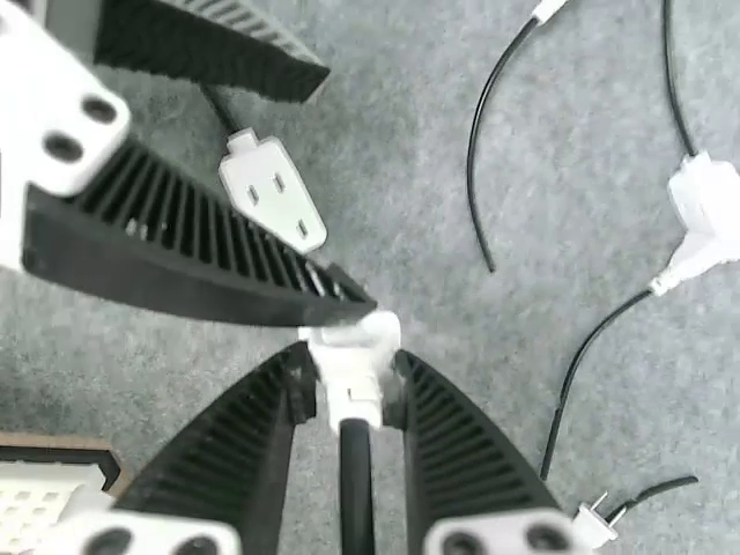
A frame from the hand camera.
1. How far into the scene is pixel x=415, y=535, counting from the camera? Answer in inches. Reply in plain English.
Close to 3.2 inches.
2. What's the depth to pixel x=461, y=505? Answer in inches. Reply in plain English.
Somewhere near 3.3 inches.
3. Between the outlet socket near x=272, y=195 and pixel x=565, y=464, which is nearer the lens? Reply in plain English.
The outlet socket near x=272, y=195, I think.
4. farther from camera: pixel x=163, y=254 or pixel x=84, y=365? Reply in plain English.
Pixel x=84, y=365 lies farther out.
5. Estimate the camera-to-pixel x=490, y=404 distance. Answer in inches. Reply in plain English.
It's 11.3 inches away.
